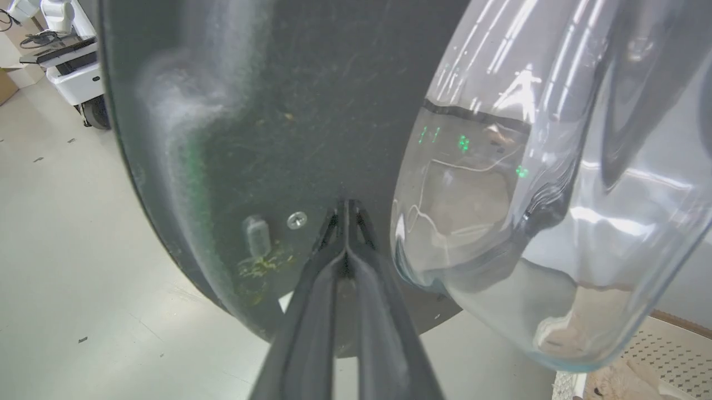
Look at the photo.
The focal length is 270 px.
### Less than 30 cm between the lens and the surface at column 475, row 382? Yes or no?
No

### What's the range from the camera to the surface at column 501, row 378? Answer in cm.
46.4 cm

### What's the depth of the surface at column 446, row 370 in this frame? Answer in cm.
49.0 cm

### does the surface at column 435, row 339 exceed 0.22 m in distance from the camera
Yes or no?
Yes

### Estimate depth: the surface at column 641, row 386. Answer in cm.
33.5 cm

